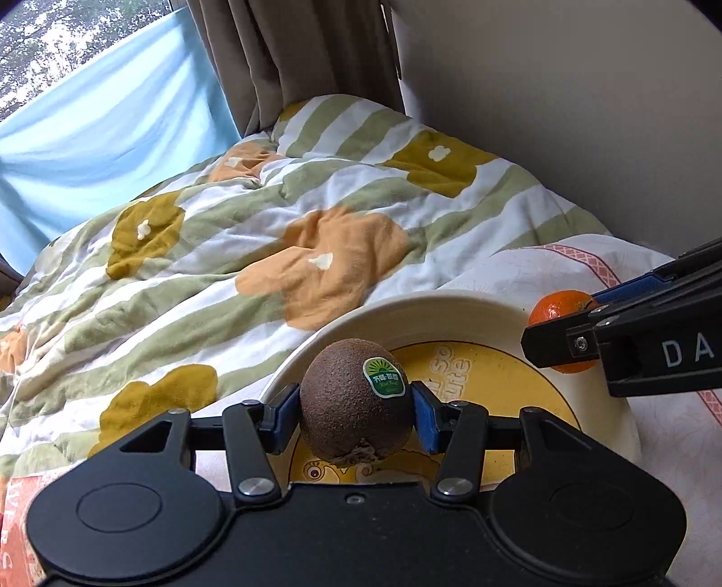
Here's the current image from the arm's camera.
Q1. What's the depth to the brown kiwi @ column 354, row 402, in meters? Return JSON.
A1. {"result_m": 0.121}

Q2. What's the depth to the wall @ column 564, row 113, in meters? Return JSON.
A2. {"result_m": 0.563}

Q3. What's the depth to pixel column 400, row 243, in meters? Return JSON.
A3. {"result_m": 0.526}

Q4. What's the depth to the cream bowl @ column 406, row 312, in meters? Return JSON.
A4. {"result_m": 0.191}

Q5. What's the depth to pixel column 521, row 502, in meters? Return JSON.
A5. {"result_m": 0.052}

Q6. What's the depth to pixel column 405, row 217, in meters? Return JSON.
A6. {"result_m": 0.555}

